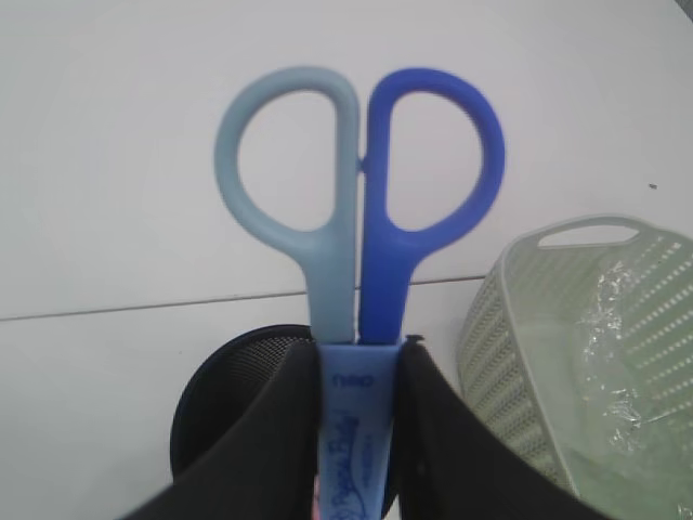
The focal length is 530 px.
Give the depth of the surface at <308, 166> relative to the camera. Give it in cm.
about 38.7 cm
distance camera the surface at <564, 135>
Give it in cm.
about 47.9 cm
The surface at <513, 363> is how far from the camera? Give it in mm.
about 246 mm
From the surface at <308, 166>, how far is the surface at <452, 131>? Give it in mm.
about 135 mm
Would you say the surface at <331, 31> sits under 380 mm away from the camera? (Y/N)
N
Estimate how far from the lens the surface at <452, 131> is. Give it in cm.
about 44.5 cm
